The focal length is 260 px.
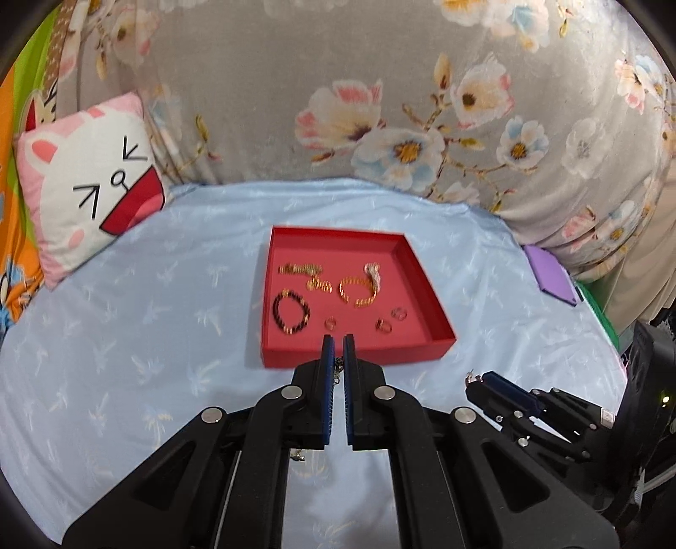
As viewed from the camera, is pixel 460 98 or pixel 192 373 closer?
pixel 192 373

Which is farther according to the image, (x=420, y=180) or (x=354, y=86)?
(x=420, y=180)

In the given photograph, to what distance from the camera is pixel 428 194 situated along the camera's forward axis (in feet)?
2.157

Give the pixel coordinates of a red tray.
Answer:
(415, 283)

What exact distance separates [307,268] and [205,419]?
1.208ft

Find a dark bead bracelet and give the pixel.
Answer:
(290, 311)

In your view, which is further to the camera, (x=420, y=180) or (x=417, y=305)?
(x=420, y=180)

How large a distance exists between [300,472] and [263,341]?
0.148 metres

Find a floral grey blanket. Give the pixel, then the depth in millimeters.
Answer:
(380,105), 460 millimeters

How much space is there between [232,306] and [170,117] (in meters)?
0.482

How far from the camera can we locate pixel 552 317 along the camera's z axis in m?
0.456

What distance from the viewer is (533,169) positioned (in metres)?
0.534

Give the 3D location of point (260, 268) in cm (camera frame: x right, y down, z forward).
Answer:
(-12.9, -1.0, 41.9)

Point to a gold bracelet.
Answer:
(358, 289)

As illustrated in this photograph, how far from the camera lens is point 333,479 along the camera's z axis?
0.672 ft

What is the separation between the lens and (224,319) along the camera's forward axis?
331 millimetres

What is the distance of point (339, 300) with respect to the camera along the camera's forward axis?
395 millimetres

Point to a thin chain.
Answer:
(337,371)

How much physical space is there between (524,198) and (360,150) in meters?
0.503

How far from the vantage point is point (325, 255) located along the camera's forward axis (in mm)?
470

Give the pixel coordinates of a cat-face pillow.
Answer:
(85,181)

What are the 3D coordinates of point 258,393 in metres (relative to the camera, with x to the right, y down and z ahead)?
(-0.091, 0.136, 0.265)

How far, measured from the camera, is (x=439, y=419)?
69 millimetres
